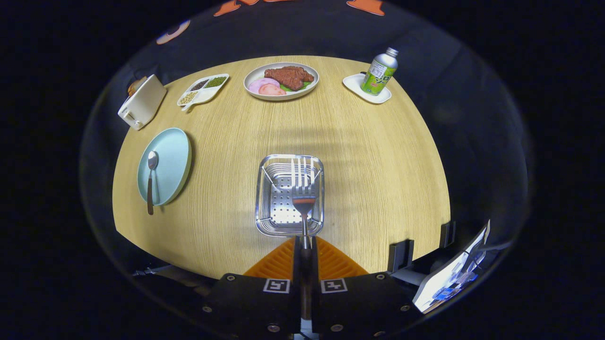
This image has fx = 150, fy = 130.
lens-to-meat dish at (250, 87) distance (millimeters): 333
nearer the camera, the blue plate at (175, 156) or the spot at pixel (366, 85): blue plate at (175, 156)
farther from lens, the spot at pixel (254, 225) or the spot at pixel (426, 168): spot at pixel (426, 168)
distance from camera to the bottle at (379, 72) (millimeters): 271
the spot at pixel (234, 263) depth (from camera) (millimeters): 236
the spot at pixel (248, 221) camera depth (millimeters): 264
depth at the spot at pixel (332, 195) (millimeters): 289
